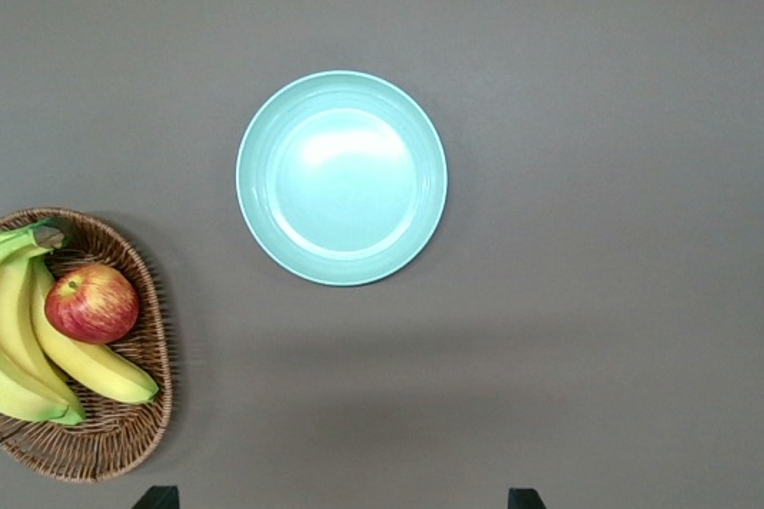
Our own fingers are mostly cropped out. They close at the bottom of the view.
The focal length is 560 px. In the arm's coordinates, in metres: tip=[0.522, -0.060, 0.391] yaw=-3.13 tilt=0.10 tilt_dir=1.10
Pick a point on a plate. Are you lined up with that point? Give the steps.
Plate: pixel (339, 162)
Where the gripper would land: (389, 283)
Gap right in the picture ≈ -0.046 m
Gap up in the picture ≈ 0.119 m
Picture right, in the arm's axes = (cos(yaw), sin(yaw)) = (cos(-3.13), sin(-3.13)) = (-1.000, -0.012)
Picture up, in the arm's axes = (-sin(yaw), cos(yaw)) = (0.012, -1.000)
Move = gap right * picture right + gap up * picture up = -0.046 * (-1.000, -0.012) + 0.119 * (0.012, -1.000) = (0.047, -0.118) m
New position = tip + move = (0.522, -0.060) + (0.047, -0.118) = (0.569, -0.178) m
Length of the move = sqrt(0.047^2 + (-0.118)^2) = 0.127 m
Lined up (within 0.02 m)? 0.127 >= 0.02, so no
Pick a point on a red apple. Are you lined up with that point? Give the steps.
Red apple: pixel (92, 302)
Where the gripper would land: (389, 283)
Gap right in the picture ≈ -0.263 m
Gap up in the picture ≈ -0.002 m
Picture right, in the arm's axes = (cos(yaw), sin(yaw)) = (cos(-3.13), sin(-3.13)) = (-1.000, -0.012)
Picture up, in the arm's axes = (-sin(yaw), cos(yaw)) = (0.012, -1.000)
Move = gap right * picture right + gap up * picture up = -0.263 * (-1.000, -0.012) + (-0.002) * (0.012, -1.000) = (0.263, 0.005) m
New position = tip + move = (0.522, -0.060) + (0.263, 0.005) = (0.785, -0.055) m
Length of the move = sqrt(0.263^2 + 0.005^2) = 0.263 m
Lined up (within 0.02 m)? 0.263 >= 0.02, so no
